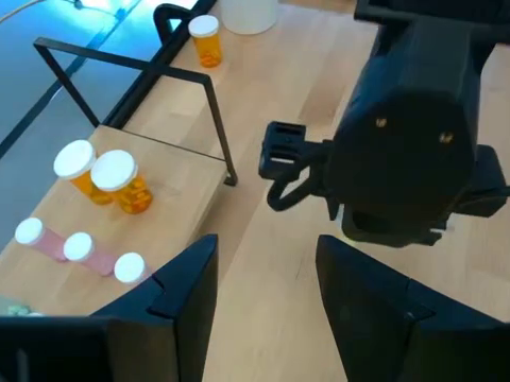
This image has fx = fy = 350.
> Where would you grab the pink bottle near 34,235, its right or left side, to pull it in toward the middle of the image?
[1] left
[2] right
2
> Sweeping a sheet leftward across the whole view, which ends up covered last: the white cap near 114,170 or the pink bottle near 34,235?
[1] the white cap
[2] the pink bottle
2
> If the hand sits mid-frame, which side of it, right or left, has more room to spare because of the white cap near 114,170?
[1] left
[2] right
2
